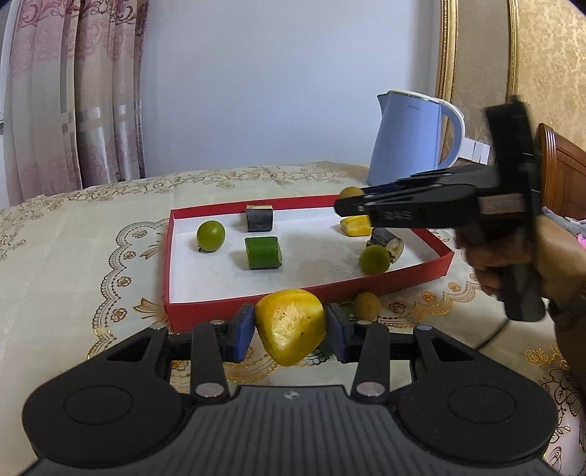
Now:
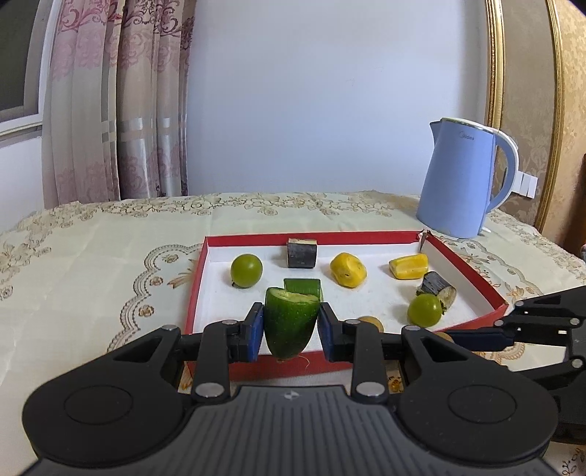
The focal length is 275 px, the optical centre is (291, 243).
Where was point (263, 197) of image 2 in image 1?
[220, 172]
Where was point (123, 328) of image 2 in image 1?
[105, 299]
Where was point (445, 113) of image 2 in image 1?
[394, 85]
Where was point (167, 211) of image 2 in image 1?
[131, 192]
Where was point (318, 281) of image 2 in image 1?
[275, 238]
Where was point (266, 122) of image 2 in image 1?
[219, 102]
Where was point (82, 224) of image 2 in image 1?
[52, 214]
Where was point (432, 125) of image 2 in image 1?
[379, 97]
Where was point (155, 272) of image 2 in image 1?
[127, 248]
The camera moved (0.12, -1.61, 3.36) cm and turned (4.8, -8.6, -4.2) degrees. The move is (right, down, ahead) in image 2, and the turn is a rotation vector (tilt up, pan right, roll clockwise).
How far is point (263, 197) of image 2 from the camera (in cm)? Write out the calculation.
In image 1: (220, 172)
Lens distortion: small
With the camera's turn undone = (220, 172) rotated by (-4.8, 8.6, 4.2) degrees = (268, 194)
Parallax in x = 268 - 263 = 5 px, too small to triangulate
Depth ≈ 56.2 cm
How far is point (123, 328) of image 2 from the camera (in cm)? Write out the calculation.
In image 1: (105, 299)
Lens distortion: too large to triangulate
Depth ≈ 21.4 cm
